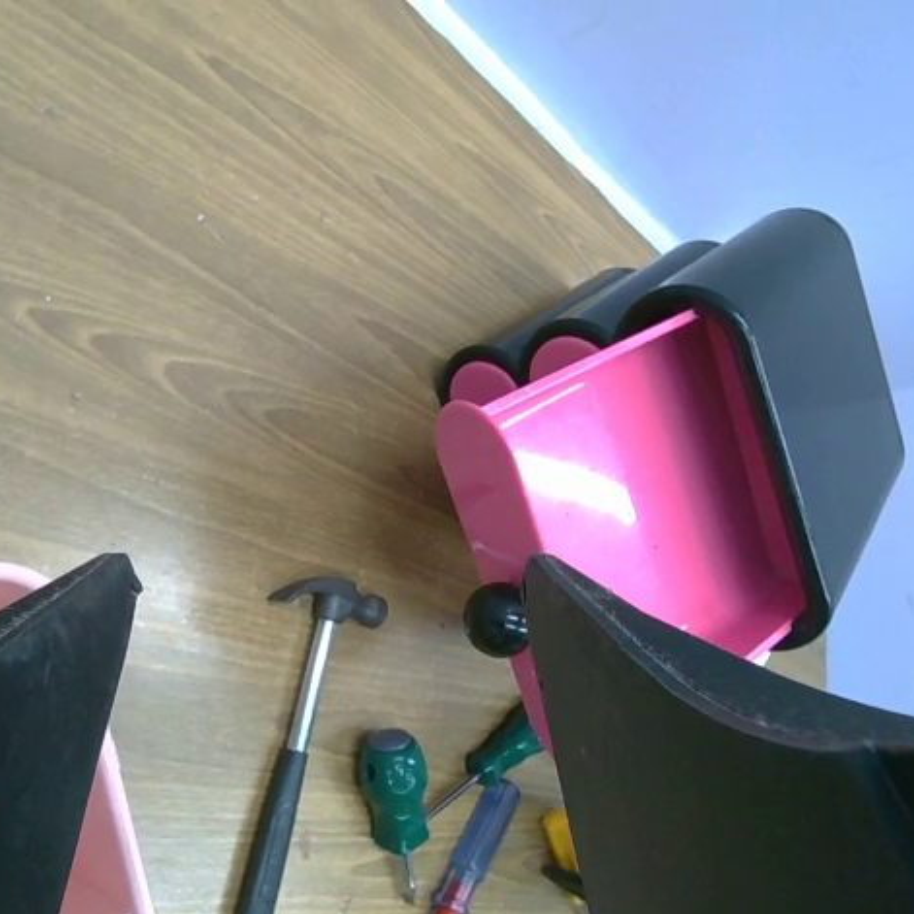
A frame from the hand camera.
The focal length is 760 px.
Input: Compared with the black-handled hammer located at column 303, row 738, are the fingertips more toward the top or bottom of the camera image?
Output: Top
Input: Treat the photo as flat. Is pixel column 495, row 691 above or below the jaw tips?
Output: Below
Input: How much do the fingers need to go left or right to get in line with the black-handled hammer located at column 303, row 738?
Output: Left: 0.7 inches
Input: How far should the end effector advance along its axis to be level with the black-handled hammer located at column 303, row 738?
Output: 2.2 inches
